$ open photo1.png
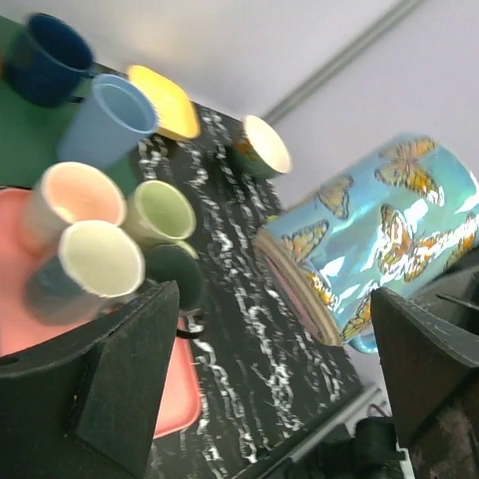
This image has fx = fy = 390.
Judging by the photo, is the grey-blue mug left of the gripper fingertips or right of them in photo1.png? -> Left
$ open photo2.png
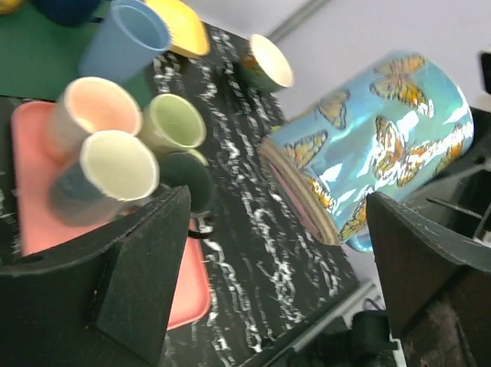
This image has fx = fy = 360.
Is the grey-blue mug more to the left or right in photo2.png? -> Left
